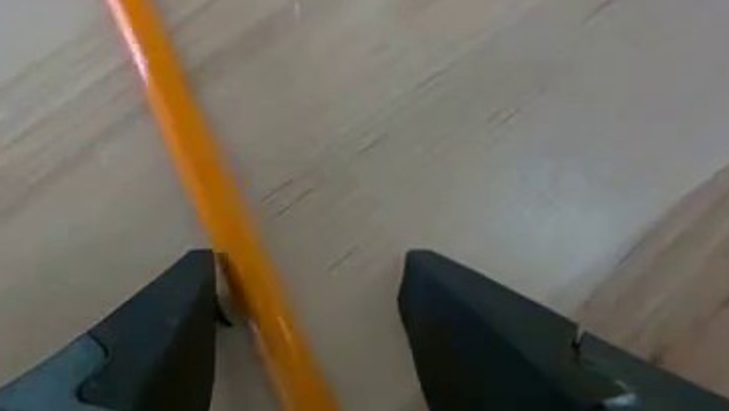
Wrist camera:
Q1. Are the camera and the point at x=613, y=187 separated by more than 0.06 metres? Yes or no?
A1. Yes

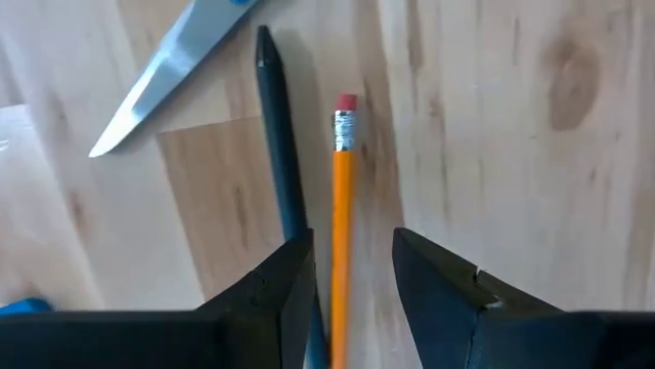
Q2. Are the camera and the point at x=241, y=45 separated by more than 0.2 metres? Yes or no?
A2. No

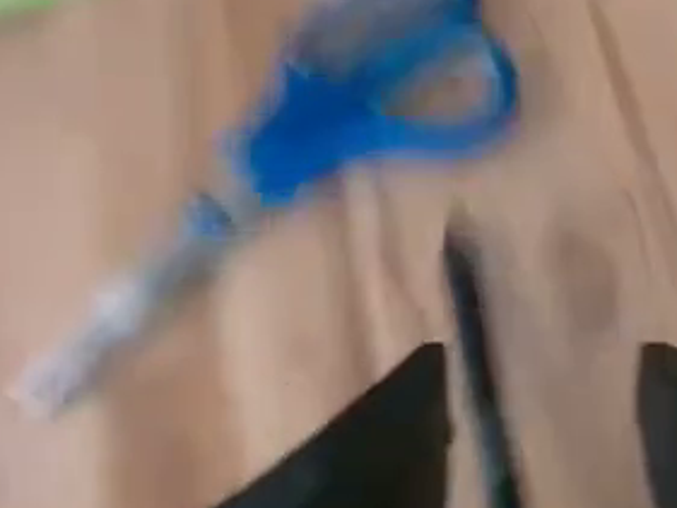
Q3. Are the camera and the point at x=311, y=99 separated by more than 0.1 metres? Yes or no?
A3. Yes

